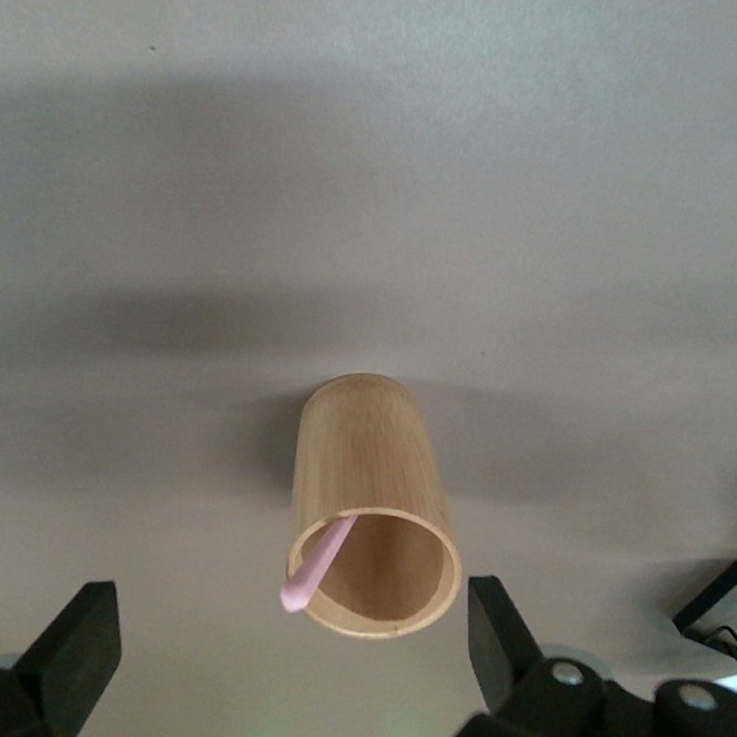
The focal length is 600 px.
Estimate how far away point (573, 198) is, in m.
0.311
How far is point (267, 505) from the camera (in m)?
0.407
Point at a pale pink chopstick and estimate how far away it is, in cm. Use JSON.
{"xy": [303, 584], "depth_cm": 25.9}
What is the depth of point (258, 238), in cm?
32.2
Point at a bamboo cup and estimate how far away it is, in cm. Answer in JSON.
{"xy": [364, 464], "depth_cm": 28.1}
